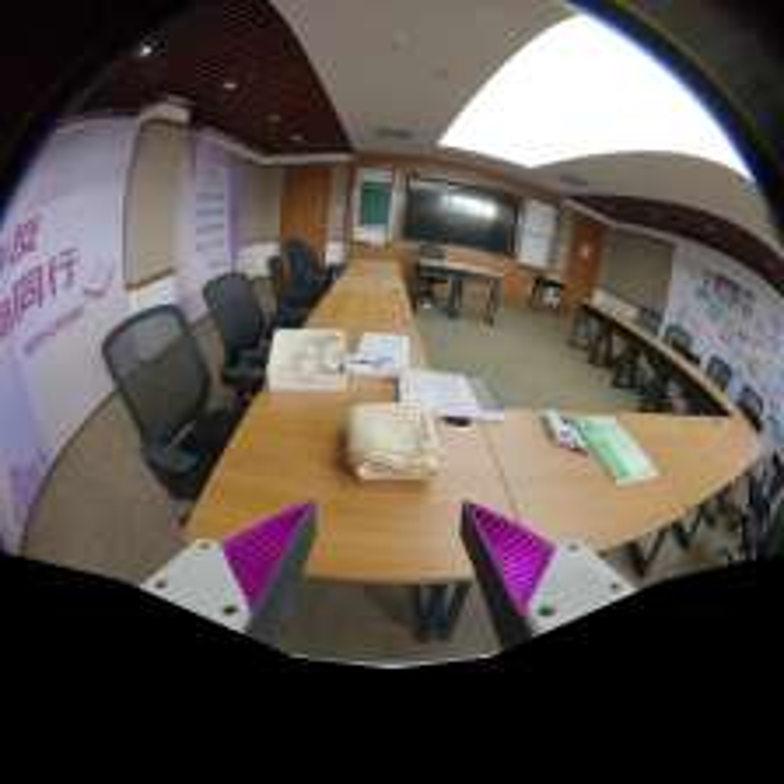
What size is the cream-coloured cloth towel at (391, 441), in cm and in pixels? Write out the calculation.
Physical size ≈ 17.3 cm
Endpoints: (348, 441), (435, 441)
Apparent size = 435 - 348 = 87 px
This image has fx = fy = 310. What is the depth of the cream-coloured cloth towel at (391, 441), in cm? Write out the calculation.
Depth = focal length * physical size / apparent size = 310 * 17.3 / 87 = 61.6 cm
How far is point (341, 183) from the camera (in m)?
4.787
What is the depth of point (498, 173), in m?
4.524
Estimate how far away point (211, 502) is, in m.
0.452
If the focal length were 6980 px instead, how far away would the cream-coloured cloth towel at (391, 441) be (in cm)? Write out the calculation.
Depth = focal length * physical size / apparent size = 6980 * 17.3 / 87 = 1388.0 cm
